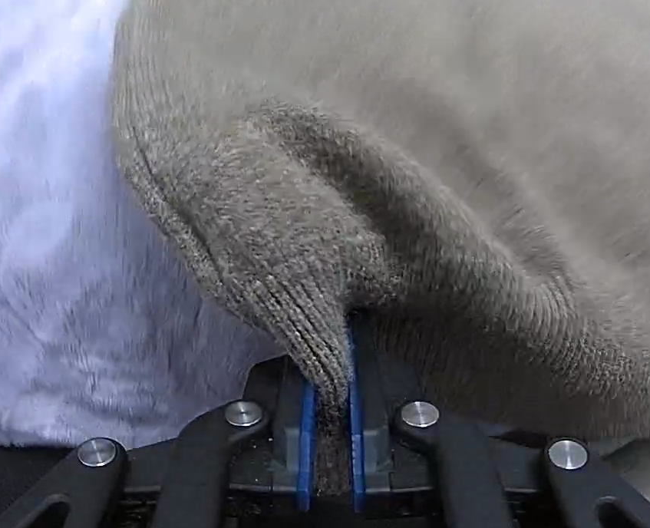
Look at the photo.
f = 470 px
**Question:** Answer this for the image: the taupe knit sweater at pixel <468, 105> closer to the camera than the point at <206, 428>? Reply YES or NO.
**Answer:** NO

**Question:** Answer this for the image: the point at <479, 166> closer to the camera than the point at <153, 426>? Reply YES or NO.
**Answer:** NO

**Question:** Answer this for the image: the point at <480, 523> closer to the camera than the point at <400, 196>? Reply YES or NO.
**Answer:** YES

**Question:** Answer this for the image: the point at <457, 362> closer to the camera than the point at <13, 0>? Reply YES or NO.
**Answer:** YES

